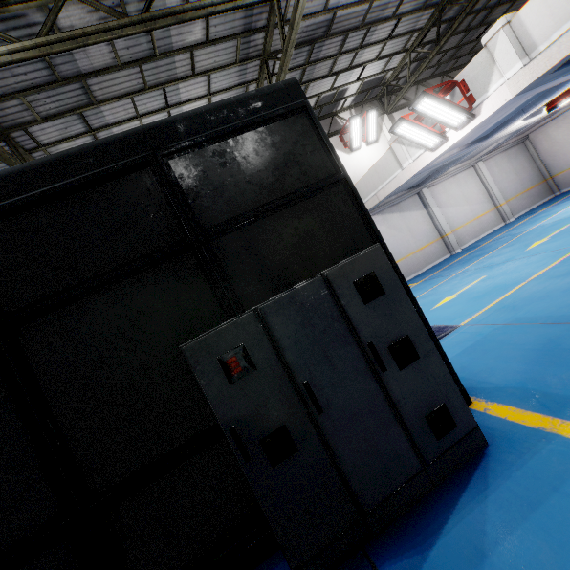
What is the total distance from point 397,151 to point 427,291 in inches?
201

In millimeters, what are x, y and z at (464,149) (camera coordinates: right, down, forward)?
(6550, -4952, 11231)

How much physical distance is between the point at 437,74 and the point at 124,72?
55.9 ft

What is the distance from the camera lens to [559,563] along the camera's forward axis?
187cm

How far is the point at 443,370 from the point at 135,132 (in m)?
4.01

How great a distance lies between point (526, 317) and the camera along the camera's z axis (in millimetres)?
5087

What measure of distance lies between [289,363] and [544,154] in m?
22.2

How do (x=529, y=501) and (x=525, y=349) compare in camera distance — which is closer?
(x=529, y=501)

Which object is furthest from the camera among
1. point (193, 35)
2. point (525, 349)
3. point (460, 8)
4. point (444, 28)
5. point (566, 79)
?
point (444, 28)

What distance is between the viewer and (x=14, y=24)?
5.75 meters

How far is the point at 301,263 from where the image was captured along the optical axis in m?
3.54

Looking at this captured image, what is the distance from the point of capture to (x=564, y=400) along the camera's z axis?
9.98 feet

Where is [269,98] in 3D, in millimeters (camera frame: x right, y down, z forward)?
(-193, -2274, 3689)

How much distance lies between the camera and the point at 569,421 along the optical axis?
279cm

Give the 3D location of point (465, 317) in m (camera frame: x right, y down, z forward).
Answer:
(3.75, 0.68, 6.44)

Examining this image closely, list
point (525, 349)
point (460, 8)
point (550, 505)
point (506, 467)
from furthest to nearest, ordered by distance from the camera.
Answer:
point (460, 8), point (525, 349), point (506, 467), point (550, 505)

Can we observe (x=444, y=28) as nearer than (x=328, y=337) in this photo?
No

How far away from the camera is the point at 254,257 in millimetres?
3425

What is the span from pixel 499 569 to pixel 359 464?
1.02 meters

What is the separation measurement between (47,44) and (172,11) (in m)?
2.38

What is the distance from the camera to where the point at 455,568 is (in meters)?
2.11

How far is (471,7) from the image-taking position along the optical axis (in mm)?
10692

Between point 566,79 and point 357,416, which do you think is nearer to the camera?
point 357,416
